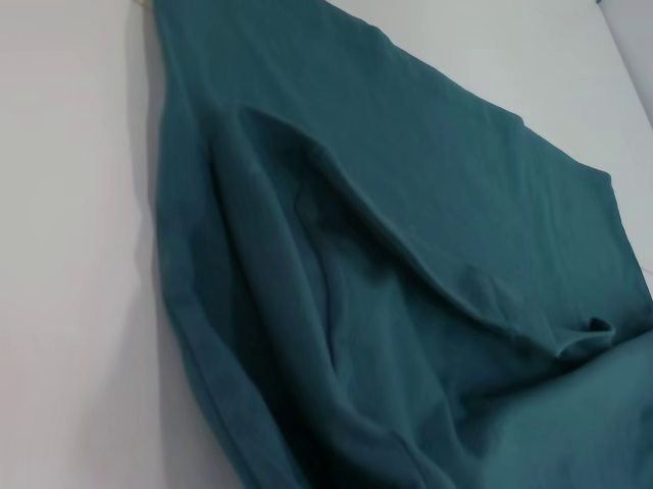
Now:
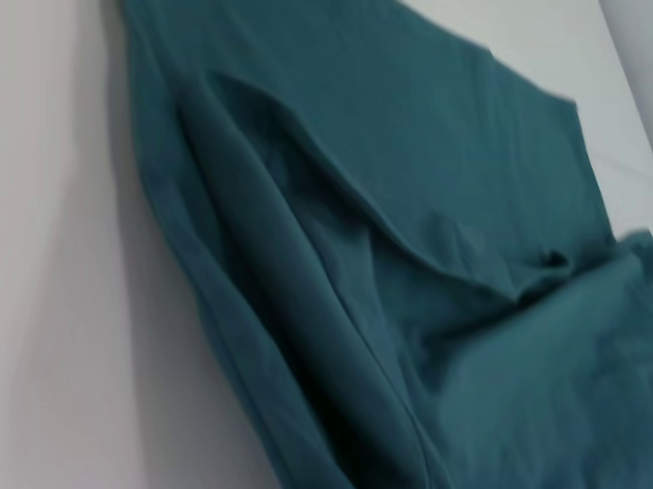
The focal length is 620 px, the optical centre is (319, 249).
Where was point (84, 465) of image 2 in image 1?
out of view
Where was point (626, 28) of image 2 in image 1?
out of view
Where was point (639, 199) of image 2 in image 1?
out of view
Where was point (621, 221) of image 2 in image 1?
out of view
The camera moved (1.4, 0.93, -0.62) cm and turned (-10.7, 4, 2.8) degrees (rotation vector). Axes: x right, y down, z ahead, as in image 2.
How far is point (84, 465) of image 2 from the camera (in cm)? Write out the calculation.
Match in image 1: out of view, so can't triangulate
Depth ≈ 20.9 cm
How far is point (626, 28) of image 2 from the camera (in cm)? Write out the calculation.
Match in image 1: out of view, so can't triangulate
Depth ≈ 91.7 cm
